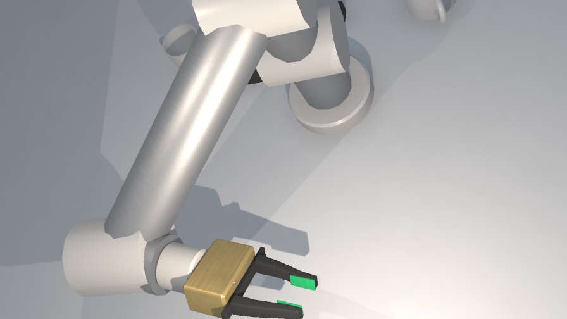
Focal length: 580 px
For this image, determine the depth of pixel column 354, row 35. Answer: 99.5 cm
For this image, determine the depth of pixel column 124, row 242. Answer: 72.8 cm
For this image, determine the depth of pixel column 316, row 118. Answer: 91.6 cm
